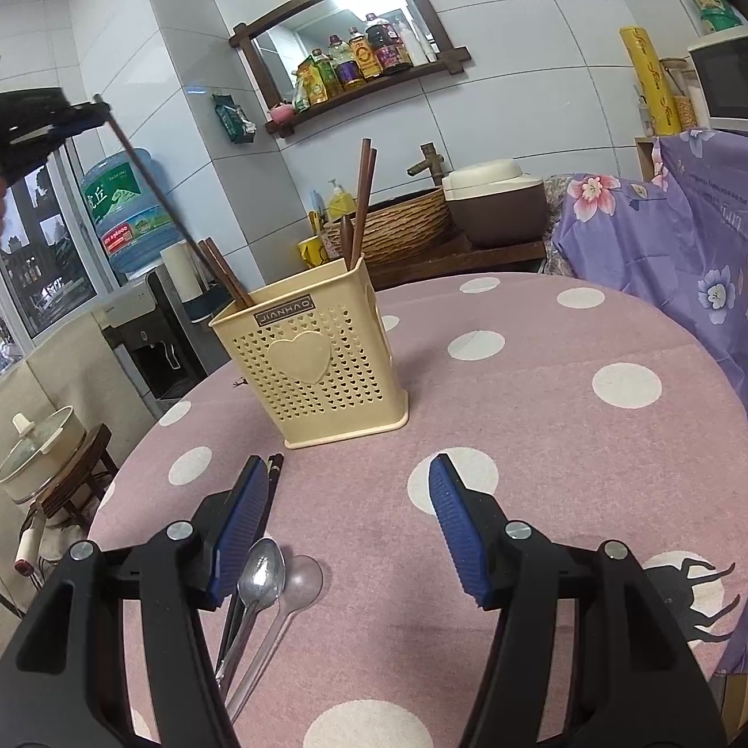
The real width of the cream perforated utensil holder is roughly 135 millimeters.
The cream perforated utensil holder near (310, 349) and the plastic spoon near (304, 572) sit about 178 millimeters from each other.
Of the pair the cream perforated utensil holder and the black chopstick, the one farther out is the cream perforated utensil holder.
